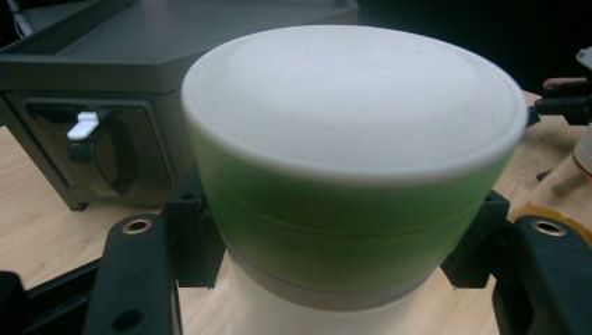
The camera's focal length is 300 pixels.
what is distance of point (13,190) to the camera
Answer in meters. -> about 0.266 meters
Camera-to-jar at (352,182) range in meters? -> about 0.049 meters
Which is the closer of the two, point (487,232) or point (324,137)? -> point (324,137)
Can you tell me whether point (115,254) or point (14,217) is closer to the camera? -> point (115,254)
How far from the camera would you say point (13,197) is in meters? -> about 0.260 meters
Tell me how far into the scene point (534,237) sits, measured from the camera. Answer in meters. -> about 0.068 meters
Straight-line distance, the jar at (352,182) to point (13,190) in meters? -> about 0.338 meters
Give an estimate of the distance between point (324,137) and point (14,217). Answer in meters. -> about 0.310 meters
